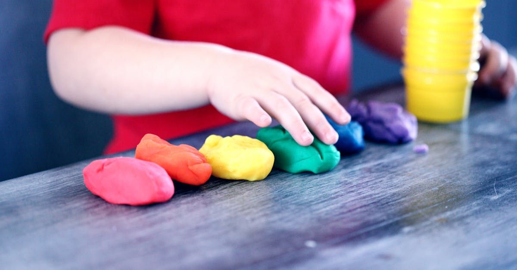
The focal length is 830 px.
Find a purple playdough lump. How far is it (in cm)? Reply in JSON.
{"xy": [384, 121], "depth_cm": 60.2}
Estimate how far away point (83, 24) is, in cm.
65.8
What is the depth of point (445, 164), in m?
0.558
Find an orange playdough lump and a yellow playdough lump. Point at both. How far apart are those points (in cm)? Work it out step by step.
Orange playdough lump: pixel (175, 159), depth: about 51.0 cm
Yellow playdough lump: pixel (238, 157), depth: about 51.9 cm
Gap across the image: about 3.9 cm
Depth gap = 51.9 - 51.0 = 0.9 cm
Total distance = sqrt(gap across the image^2 + depth gap^2) = sqrt(3.9^2 + 0.9^2) = 4.0 cm
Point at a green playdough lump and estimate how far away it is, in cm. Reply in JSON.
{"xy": [298, 152], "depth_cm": 53.5}
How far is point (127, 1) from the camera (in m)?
0.666
